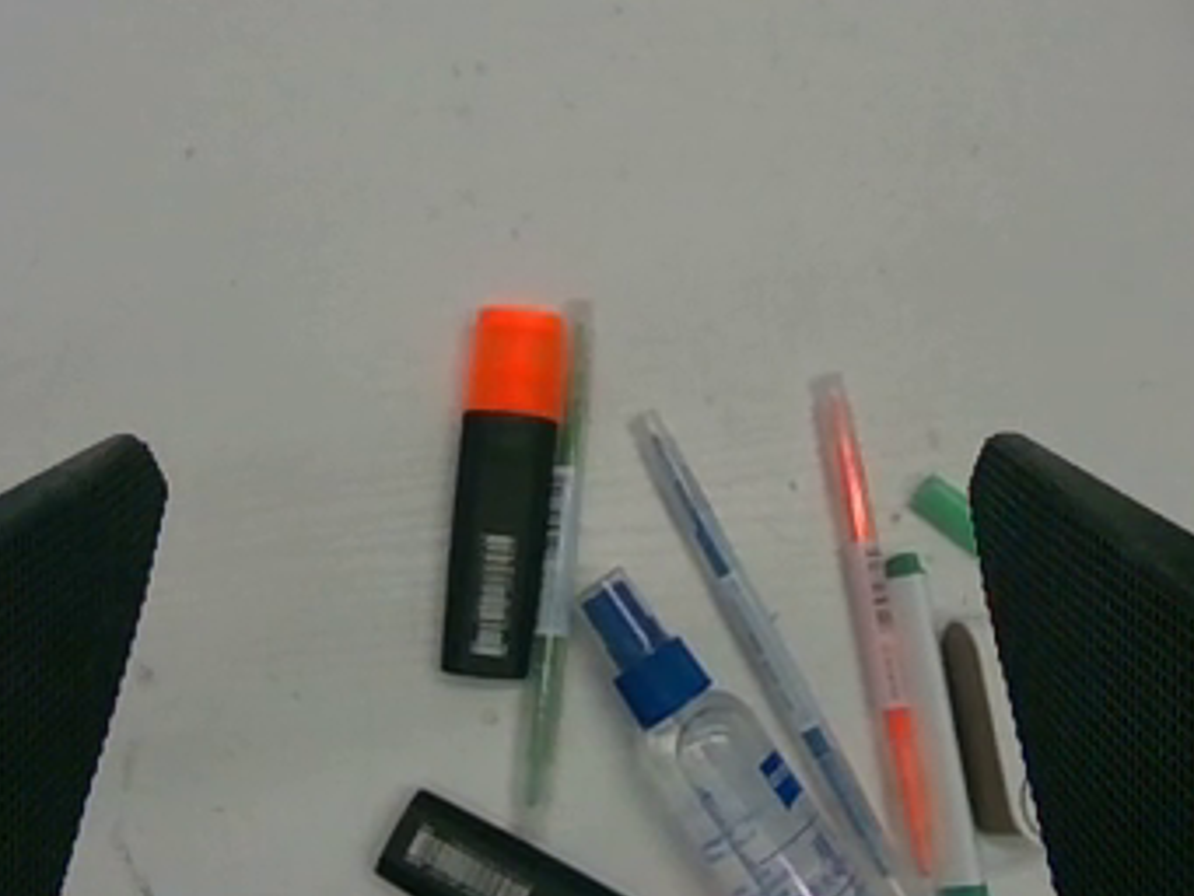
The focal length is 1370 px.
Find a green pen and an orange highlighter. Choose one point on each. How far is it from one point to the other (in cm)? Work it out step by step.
Green pen: at (551, 631), depth: about 37.3 cm
Orange highlighter: at (831, 411), depth: about 41.5 cm
Difference across the image: about 10.1 cm
Depth difference = 41.5 - 37.3 = 4.2 cm
Distance = sqrt(difference across the image^2 + depth difference^2) = sqrt(10.1^2 + 4.2^2) = 10.9 cm
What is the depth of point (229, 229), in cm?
40.3
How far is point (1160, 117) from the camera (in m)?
0.478
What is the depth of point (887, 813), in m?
0.378
